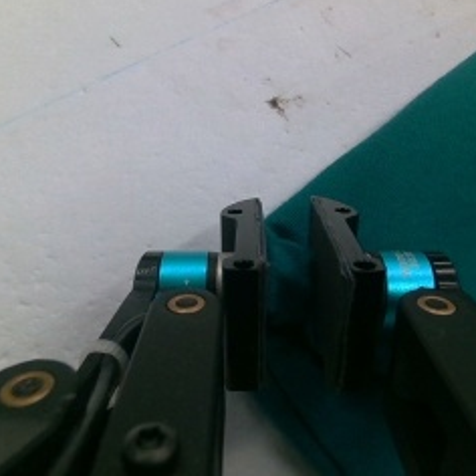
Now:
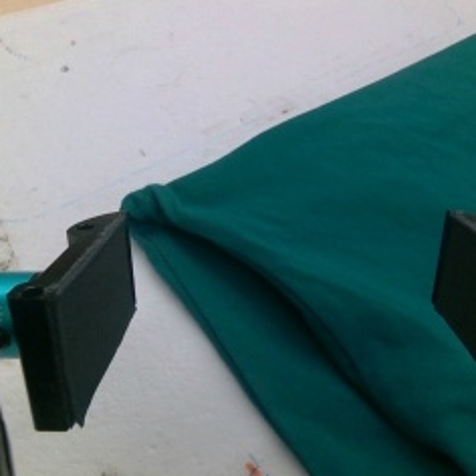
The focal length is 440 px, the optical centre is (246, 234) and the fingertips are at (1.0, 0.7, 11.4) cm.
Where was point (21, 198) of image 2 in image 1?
out of view
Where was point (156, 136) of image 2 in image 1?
[135, 13]
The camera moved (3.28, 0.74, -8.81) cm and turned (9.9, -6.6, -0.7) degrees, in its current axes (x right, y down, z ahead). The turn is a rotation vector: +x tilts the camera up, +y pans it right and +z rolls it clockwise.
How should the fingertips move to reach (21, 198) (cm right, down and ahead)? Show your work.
Match in image 1: out of view, so can't triangulate
Depth by eye ≈ 21.9 cm
Right of the camera = (x − centre x) × depth / focal length = (21 − 246) × 21.9 / 440 = -11.2 cm
Down from the camera = (y − centre y) × depth / focal length = (198 − 234) × 21.9 / 440 = -1.8 cm
Offset = (right, down, depth) − fingertips = (-11.2, -1.8, 21.9) − (1.0, 0.7, 11.4) = (-12.2, -2.5, 10.5) cm
Between the fingers? no
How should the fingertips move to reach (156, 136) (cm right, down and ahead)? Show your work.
Match in image 1: (135, 13)
Lens distortion: small
Without the rotation = (135, 13) rotated by (-9.9, 6.6, 0.7) degrees = (195, 104)
Shift in x = 195 − 156 = 39 px
Pixels from centre = 195 − 246 = -51 px
Depth = (focal length × move right − pixels from centre × move ahead) / shift = (440 × 3.28 − (-51) × (-8.81)) / 39 = (1443.2 − 449.31) / 39 = 993.89 / 39 = 25.5 cm
Right of the camera = (x − centre x) × depth / focal length = (156 − 246) × 25.5 / 440 = -5.2 cm
Down from the camera = (y − centre y) × depth / focal length = (136 − 234) × 25.5 / 440 = -5.7 cm
Offset = (right, down, depth) − fingertips = (-5.2, -5.7, 25.5) − (1.0, 0.7, 11.4) = (-6.2, -6.4, 14.1) cm
Between the fingers? no
